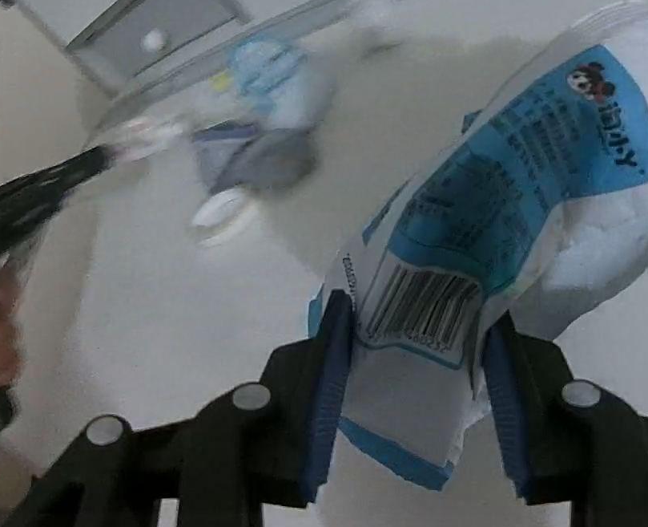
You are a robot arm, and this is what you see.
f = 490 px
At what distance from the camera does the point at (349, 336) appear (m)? The point at (349, 336) sits about 0.107 m away.
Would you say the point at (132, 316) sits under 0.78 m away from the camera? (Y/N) Y
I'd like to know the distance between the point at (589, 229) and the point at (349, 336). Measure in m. Close to 0.054 m.
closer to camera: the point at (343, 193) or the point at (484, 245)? Closer: the point at (484, 245)
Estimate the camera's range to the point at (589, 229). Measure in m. Somewhere near 0.077 m.
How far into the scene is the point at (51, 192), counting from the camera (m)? 0.270 m.
